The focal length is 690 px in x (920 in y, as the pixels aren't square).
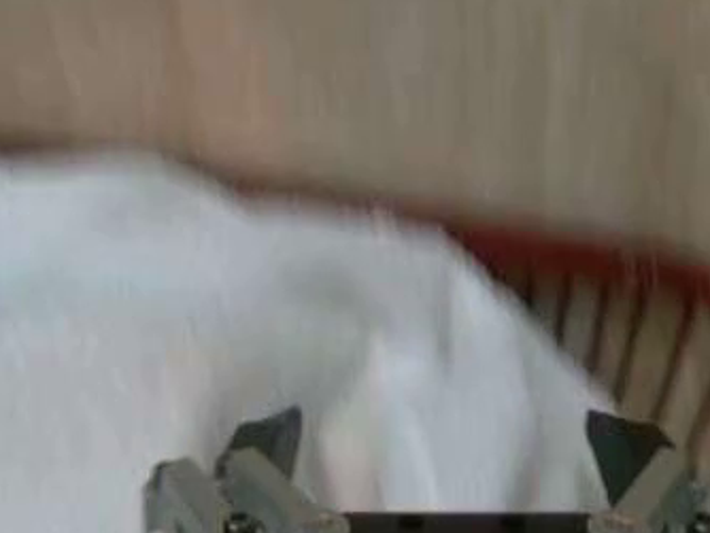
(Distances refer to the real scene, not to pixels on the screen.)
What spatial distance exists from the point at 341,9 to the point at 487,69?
6.3 centimetres

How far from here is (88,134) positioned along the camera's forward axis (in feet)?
1.109

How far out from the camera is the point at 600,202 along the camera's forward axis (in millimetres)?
297

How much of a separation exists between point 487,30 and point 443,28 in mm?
18

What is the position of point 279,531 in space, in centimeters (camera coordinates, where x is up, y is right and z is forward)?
(-3.8, -1.4, 13.4)

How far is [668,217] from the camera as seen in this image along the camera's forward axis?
294 millimetres

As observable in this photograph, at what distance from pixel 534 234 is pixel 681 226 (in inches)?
2.60

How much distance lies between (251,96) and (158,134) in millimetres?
53

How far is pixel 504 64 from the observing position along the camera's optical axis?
0.897ft

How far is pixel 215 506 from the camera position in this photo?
139 mm

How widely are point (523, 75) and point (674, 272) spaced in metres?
0.097

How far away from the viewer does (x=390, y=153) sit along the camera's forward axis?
12.09 inches

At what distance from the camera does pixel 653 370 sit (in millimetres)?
317

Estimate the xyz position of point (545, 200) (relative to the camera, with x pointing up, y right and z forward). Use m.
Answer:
(0.022, 0.087, 0.302)

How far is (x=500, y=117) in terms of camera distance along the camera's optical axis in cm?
28.7

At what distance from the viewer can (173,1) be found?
0.290 metres

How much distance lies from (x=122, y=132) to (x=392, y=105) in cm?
13.3

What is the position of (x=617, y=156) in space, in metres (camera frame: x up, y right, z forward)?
(0.036, 0.114, 0.284)
